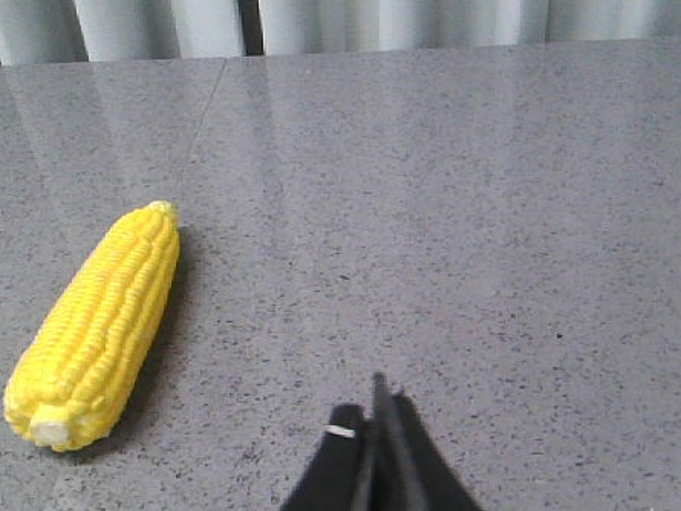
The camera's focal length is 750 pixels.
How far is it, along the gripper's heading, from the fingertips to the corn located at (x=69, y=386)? 17.7 centimeters from the fingertips.
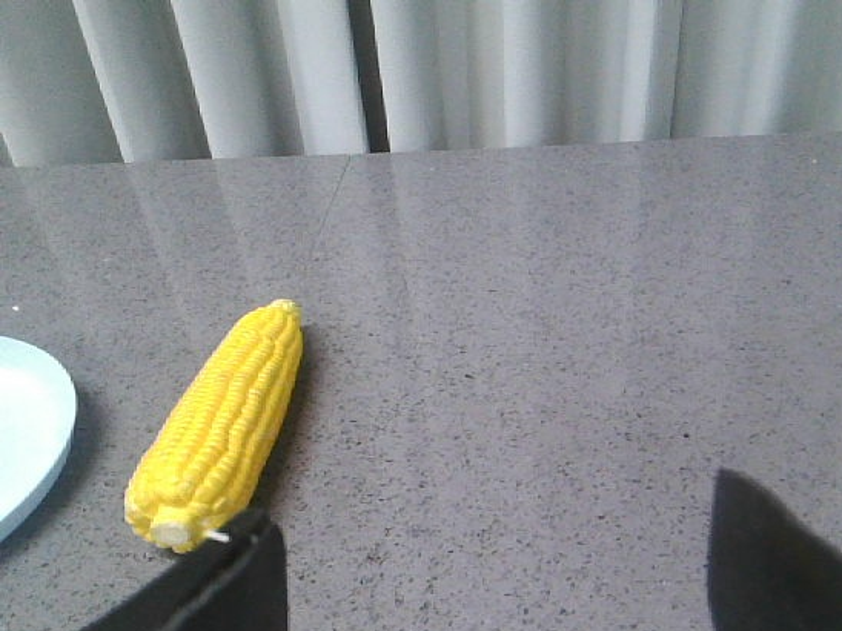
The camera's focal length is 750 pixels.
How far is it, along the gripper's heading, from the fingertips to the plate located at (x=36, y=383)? 29.0 centimeters from the fingertips.
